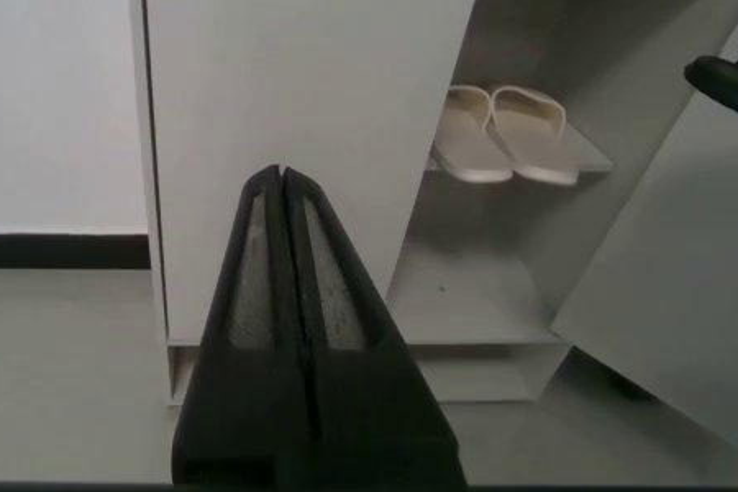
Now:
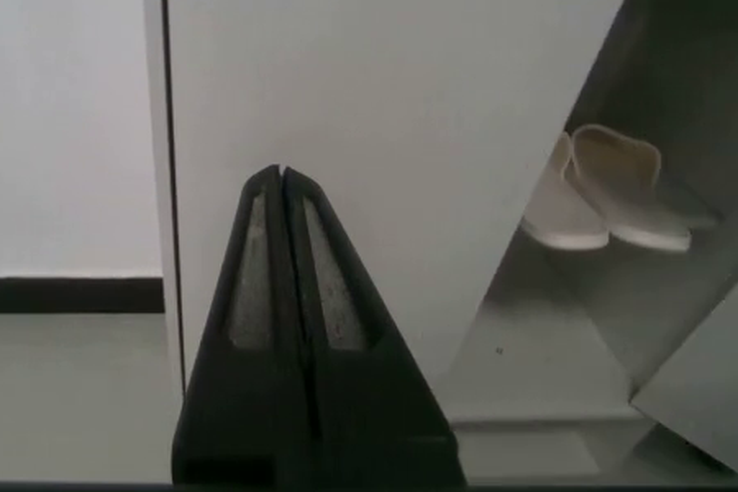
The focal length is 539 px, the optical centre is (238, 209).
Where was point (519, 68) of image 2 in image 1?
[412, 22]
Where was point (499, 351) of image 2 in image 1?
[442, 288]
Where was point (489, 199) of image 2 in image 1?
[402, 130]
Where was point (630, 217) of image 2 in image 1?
[534, 159]
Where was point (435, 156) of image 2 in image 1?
[356, 93]
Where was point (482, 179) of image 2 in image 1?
[395, 113]
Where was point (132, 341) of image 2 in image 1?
[125, 290]
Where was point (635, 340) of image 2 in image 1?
[555, 274]
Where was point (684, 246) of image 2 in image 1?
[573, 180]
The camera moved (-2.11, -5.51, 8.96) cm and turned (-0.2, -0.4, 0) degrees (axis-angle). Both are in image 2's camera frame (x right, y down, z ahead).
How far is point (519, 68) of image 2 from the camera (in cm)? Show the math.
Match in image 1: (412, 22)
Lens distortion: small
Corrected for the turn = (412, 22) rotated by (0.2, 0.4, 0) degrees = (416, 19)
Parallax in x = 416 - 519 = -103 px
Pixels from centre = 416 - 238 = 178 px
Depth = (focal length × move right - pixels from centre × move ahead) / parallax = (539 × (-2.11) - 178 × 8.96) / (-103) = (-1137.29 - 1594.88) / (-103) = -2732.17 / (-103) = 26.5 cm
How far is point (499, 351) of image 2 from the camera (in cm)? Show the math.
Match in image 1: (442, 288)
Lens distortion: small
Corrected for the turn = (442, 288) rotated by (0.2, 0.4, 0) degrees = (446, 286)
Parallax in y = 286 - 351 = -65 px
Pixels from centre = 286 - 209 = 77 px
Depth = (focal length × move down - pixels from centre × move ahead) / parallax = (539 × (-5.51) - 77 × 8.96) / (-65) = (-2969.89 - 689.92) / (-65) = -3659.81 / (-65) = 56.3 cm
